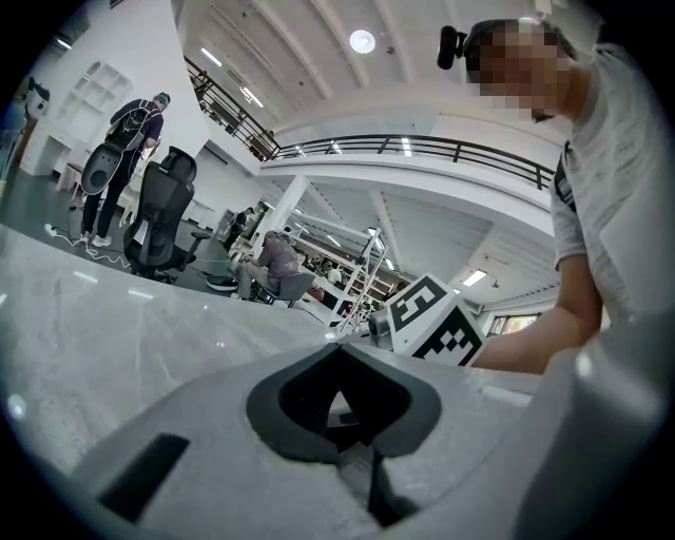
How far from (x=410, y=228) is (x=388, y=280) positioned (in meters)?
2.911

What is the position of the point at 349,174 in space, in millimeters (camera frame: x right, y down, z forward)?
(184, -1578, 2466)

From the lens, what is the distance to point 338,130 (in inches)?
210.62

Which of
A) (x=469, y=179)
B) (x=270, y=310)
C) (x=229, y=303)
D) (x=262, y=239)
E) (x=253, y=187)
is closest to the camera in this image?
(x=229, y=303)

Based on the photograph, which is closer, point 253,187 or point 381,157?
point 381,157

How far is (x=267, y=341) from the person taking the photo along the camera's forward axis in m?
0.370

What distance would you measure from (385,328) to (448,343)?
6.8 centimetres

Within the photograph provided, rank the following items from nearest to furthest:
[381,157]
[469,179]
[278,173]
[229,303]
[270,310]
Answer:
[229,303] < [270,310] < [469,179] < [381,157] < [278,173]

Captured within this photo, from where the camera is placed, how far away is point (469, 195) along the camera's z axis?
1.500 m

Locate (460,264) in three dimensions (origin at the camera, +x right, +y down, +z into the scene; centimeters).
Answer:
(319.8, -9.2, 360.0)

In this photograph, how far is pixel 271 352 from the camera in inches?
13.26

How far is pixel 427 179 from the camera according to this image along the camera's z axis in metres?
1.788

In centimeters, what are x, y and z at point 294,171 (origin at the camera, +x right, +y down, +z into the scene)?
(-102.4, -225.3, 332.0)

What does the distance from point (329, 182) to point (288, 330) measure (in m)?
3.085

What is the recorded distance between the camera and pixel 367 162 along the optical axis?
2249 mm

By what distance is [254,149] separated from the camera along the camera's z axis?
4.117 meters

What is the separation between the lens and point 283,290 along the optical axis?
170.0cm

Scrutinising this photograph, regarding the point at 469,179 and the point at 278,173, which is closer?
the point at 469,179

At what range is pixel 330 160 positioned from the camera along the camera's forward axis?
2661 mm

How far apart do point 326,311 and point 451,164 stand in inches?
108.83

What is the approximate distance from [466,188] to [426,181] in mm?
517
